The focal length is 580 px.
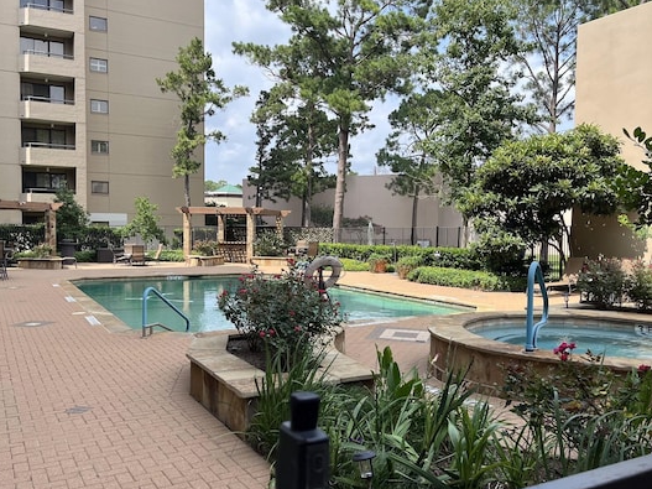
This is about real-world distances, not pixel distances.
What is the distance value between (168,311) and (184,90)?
22.1 metres

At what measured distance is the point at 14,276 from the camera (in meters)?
19.3

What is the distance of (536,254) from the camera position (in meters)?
21.4

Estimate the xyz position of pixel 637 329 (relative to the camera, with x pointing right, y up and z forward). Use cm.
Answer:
(477, -131, 885)

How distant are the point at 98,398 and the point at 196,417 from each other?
126cm

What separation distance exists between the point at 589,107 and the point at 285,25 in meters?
16.9

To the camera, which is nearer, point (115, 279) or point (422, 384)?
point (422, 384)

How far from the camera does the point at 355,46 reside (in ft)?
98.4

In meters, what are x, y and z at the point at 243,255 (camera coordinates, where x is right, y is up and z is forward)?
(-3.92, -0.53, 27.65)

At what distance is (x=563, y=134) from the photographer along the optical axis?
16.5 metres

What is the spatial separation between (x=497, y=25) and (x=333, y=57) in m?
11.5

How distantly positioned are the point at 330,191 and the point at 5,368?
31821 mm

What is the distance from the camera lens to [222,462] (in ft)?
13.6

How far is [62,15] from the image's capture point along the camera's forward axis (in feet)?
105

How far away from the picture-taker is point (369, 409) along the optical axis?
14.2ft

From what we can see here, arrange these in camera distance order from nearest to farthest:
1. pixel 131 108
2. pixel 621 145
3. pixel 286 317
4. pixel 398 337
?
pixel 286 317, pixel 398 337, pixel 621 145, pixel 131 108

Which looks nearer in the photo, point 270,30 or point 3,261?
point 3,261

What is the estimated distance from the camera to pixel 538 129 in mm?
28062

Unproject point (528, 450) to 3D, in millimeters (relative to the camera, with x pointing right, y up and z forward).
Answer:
(1190, -1205, 3377)

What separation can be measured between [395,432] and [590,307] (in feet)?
32.9

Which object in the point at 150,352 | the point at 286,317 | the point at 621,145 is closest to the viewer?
the point at 286,317

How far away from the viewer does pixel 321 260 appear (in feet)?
23.5

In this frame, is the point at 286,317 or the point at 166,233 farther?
the point at 166,233
